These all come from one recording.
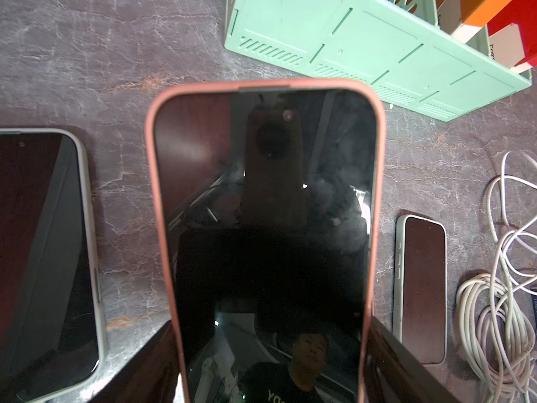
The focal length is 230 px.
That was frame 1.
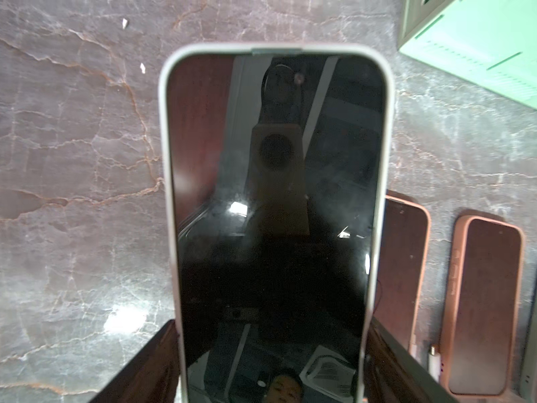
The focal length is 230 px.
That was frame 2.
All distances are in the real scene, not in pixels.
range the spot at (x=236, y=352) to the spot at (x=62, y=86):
7.0 inches
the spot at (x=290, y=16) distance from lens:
7.0 inches
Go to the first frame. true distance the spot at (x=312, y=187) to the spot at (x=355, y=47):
7.6 inches
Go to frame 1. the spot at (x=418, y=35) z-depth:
7.4 inches
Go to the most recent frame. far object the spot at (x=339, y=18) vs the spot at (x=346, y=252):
The spot at (x=339, y=18)
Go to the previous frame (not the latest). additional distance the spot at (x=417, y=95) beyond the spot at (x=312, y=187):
7.6 inches
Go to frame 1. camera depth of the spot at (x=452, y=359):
10.7 inches
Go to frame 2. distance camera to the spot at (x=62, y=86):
5.6 inches
